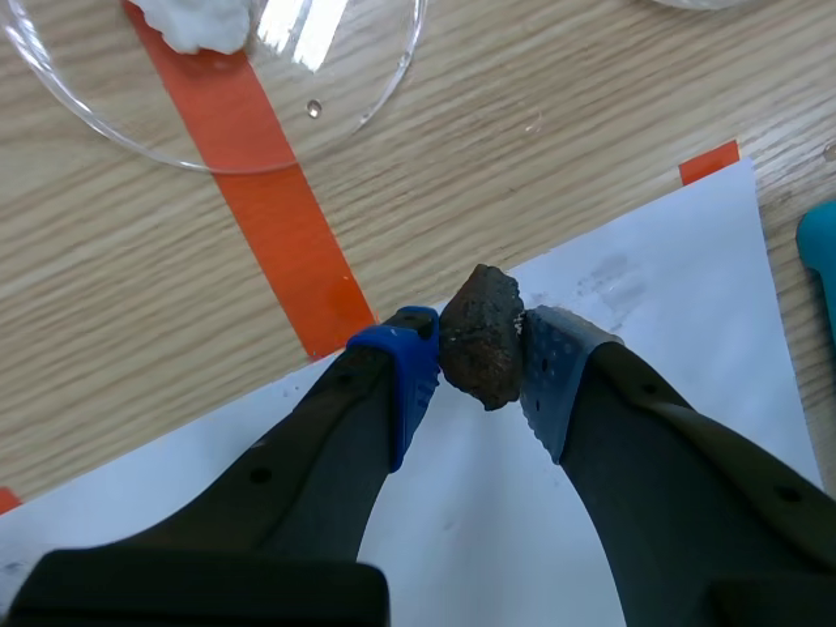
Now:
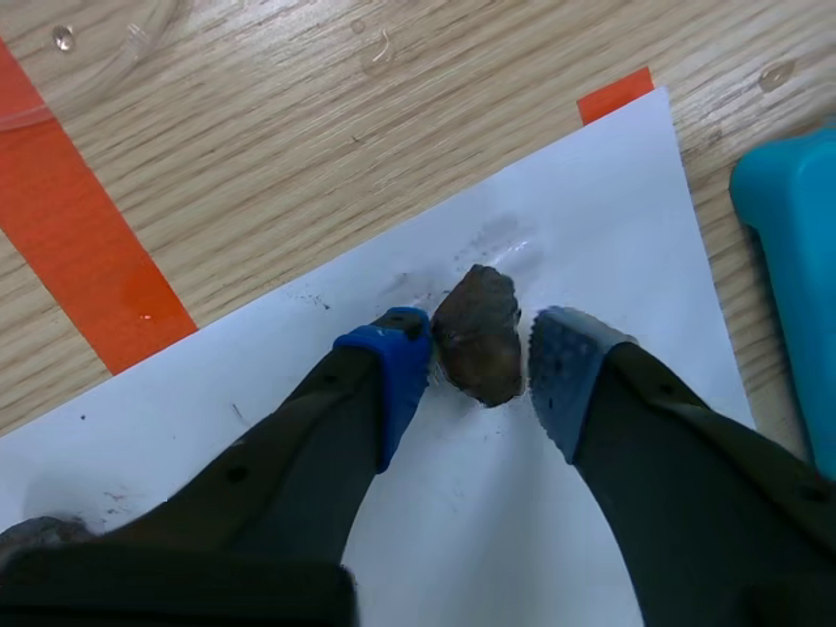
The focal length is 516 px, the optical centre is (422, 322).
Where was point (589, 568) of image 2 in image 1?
hidden
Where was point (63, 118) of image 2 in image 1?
[304, 164]
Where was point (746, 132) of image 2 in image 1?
[812, 193]
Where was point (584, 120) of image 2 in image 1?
[684, 181]
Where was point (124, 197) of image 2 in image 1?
[338, 225]
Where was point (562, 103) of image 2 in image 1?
[668, 166]
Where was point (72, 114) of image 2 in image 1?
[310, 162]
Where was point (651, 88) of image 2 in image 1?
[737, 157]
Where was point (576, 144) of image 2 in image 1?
[677, 198]
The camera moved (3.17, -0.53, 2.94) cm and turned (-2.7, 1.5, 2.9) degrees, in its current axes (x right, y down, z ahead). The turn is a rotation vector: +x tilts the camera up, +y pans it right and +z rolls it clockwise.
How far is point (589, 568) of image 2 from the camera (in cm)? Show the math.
In image 1: hidden, so can't triangulate
Depth by eye ≈ 14.5 cm
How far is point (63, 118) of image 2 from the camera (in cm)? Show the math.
In image 1: (304, 164)
Lens distortion: small
Corrected for the turn = (304, 164) rotated by (2.7, -1.5, -2.9) degrees = (279, 143)
Shift in x = 279 − 63 = 216 px
Pixels from centre = 279 − 422 = -143 px
Depth = (focal length × move right − pixels from centre × move ahead) ÷ shift = (516 × 3.17 − (-143) × 2.94) ÷ 216 = (1635.72 − (-420.42)) ÷ 216 = 2056.14 ÷ 216 = 9.5 cm
